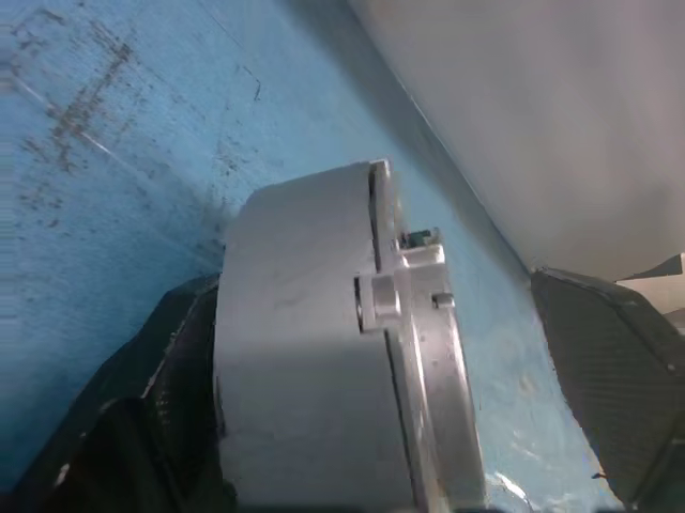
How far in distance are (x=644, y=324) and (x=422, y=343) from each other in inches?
1.47

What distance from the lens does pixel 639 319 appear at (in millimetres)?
70

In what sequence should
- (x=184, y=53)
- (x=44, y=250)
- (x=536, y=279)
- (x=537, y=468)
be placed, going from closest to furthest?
(x=44, y=250)
(x=536, y=279)
(x=184, y=53)
(x=537, y=468)

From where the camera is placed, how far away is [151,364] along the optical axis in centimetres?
6.3

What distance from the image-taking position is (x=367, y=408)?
0.201 ft

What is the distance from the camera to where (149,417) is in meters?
0.060

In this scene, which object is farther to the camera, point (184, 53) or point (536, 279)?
point (184, 53)

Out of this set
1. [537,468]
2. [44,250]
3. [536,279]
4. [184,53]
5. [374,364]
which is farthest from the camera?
[537,468]

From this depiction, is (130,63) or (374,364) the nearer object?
(374,364)

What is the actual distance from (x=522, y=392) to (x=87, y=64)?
1.233ft

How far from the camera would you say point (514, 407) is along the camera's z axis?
0.319 meters

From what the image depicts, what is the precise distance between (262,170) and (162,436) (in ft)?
0.357

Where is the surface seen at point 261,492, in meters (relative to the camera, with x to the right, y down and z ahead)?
(-0.013, 0.037, 0.065)

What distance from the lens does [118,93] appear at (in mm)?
110

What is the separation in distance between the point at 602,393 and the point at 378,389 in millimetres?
46

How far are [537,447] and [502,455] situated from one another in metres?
0.093

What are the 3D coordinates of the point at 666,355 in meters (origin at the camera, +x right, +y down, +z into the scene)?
(0.049, 0.015, 0.063)

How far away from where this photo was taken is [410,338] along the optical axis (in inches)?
2.56

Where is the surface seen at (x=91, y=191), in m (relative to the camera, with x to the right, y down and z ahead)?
(-0.057, -0.015, 0.094)

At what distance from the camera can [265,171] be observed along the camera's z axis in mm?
155

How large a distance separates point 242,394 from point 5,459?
0.040 m

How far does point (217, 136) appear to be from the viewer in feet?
0.457

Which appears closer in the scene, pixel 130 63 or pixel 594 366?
pixel 594 366
